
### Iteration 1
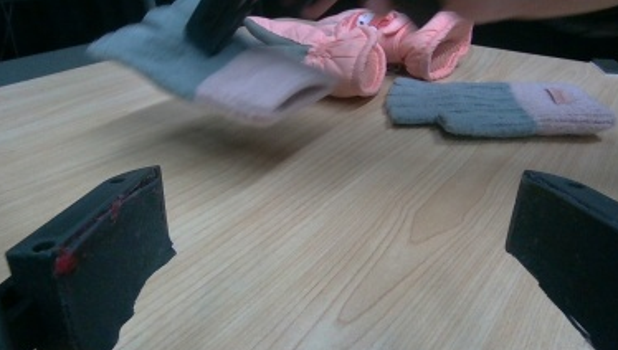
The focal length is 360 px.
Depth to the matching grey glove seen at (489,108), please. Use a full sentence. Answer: Measured from the camera, the matching grey glove seen at (489,108) is 278mm away.

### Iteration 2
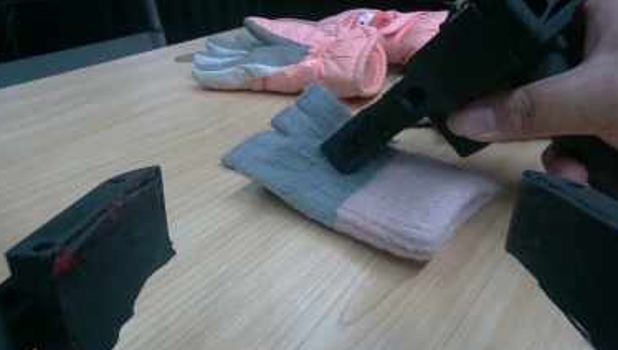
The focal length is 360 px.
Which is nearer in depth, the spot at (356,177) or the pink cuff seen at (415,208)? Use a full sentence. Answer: In this photo, of the spot at (356,177) and the pink cuff seen at (415,208), the one closer to the camera is the pink cuff seen at (415,208).
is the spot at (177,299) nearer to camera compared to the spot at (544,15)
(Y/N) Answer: N
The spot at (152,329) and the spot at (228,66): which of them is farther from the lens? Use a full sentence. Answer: When the spot at (152,329) and the spot at (228,66) are compared by camera distance, the farther is the spot at (228,66).
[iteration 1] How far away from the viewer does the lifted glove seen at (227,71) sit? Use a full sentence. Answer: Along the camera's viewing axis, the lifted glove seen at (227,71) is 229mm out.
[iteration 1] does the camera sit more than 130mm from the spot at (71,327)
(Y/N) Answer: N

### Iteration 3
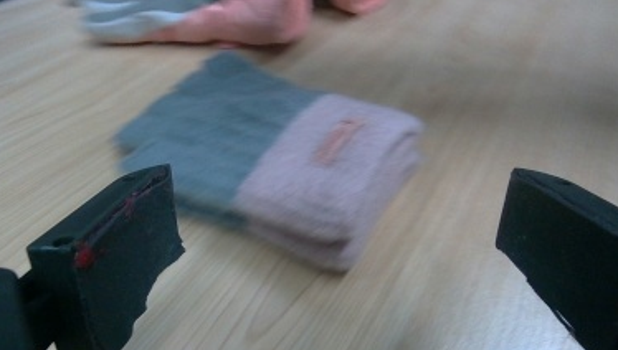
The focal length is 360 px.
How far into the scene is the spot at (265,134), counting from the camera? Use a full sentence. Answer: By my estimate, the spot at (265,134) is 194mm from the camera.
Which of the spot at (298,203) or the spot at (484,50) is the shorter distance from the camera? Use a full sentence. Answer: From the camera's viewpoint, the closer of the spot at (298,203) and the spot at (484,50) is the spot at (298,203).
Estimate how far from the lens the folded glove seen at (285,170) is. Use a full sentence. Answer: The depth of the folded glove seen at (285,170) is 164mm.

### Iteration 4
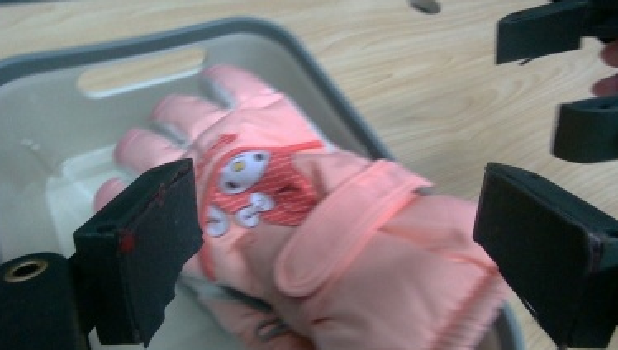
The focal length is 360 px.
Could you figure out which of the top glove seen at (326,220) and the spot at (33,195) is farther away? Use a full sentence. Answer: Of the two, the top glove seen at (326,220) and the spot at (33,195), the farther is the spot at (33,195).
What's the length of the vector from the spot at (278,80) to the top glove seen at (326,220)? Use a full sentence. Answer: The distance separating the spot at (278,80) and the top glove seen at (326,220) is roughly 149mm.
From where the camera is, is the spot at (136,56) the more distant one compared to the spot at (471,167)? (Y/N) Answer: N
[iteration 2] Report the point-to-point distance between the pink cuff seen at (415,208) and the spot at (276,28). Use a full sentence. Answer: The 3D distance between the pink cuff seen at (415,208) and the spot at (276,28) comes to 276mm.
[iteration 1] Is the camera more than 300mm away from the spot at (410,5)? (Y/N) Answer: N
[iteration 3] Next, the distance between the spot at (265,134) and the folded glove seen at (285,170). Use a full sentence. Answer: The distance separating the spot at (265,134) and the folded glove seen at (285,170) is roughly 38mm.
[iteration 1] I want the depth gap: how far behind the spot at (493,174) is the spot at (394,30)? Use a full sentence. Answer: The extra depth of the spot at (394,30) over the spot at (493,174) is 132mm.
